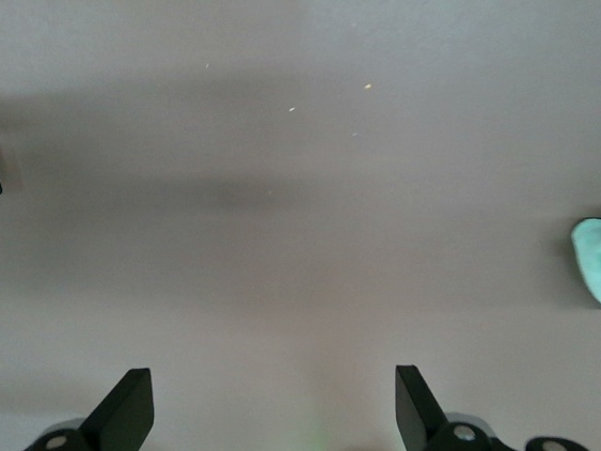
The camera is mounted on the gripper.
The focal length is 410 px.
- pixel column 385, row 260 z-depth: 0.50 m
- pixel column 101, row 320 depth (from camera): 0.57 m
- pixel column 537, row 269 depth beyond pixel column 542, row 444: 0.40 m
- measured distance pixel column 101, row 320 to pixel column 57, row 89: 0.30 m
